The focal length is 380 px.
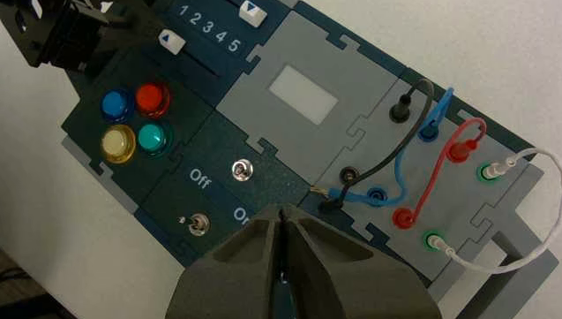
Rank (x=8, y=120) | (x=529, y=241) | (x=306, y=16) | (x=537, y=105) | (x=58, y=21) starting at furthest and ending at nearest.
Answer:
1. (x=8, y=120)
2. (x=537, y=105)
3. (x=306, y=16)
4. (x=529, y=241)
5. (x=58, y=21)

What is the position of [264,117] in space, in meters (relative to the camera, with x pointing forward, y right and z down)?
(0.286, -0.013, -0.032)

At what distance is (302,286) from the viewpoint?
10.9 cm

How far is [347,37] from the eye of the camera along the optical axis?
282mm

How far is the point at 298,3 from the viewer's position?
11.54 inches

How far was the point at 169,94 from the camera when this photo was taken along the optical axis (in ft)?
0.994

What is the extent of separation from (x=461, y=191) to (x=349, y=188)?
0.071 m

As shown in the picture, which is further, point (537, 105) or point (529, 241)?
point (537, 105)

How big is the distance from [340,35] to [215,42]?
99 millimetres

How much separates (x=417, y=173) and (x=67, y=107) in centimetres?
38.9

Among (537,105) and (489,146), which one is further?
(537,105)

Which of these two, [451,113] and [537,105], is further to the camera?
[537,105]

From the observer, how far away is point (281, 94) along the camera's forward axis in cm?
28.6

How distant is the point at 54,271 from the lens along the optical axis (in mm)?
399

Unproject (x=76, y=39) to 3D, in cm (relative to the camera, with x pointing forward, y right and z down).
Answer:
(18.6, -10.6, -6.2)

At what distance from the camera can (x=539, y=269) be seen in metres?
0.239

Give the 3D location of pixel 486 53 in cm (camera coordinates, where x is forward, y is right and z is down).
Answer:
(34.6, 18.3, -9.5)

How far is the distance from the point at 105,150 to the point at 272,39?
16.2cm

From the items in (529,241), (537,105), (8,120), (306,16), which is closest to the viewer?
(529,241)

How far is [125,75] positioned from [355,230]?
0.227m

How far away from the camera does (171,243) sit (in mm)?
287

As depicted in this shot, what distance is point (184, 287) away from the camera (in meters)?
0.075

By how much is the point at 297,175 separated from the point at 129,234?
216 mm
